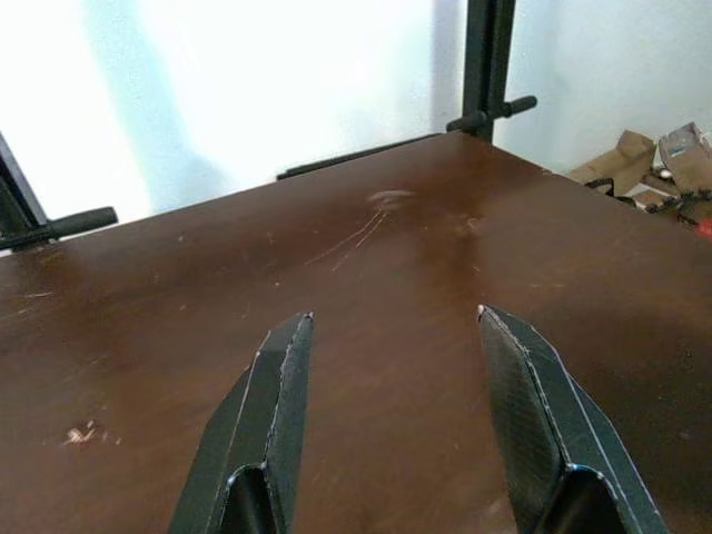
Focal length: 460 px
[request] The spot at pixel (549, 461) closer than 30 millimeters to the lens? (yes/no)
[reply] no
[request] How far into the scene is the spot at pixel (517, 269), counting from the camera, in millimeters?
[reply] 330 millimeters
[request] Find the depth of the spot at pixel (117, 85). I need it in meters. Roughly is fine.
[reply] 0.70 meters
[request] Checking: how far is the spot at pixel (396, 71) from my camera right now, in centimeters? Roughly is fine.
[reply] 92 centimeters
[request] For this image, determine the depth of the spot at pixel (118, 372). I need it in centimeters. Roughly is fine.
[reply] 28 centimeters
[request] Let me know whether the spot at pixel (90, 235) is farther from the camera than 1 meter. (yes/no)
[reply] no
